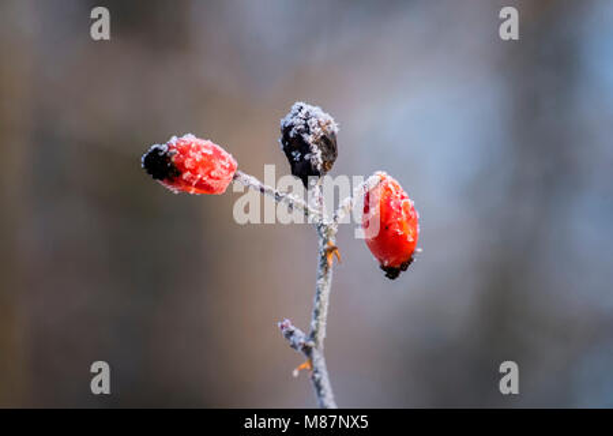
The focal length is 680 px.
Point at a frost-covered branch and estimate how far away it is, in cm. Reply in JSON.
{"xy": [278, 195], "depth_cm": 12.6}
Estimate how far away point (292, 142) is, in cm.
12.8
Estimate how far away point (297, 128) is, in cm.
12.7
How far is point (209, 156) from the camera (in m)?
0.127
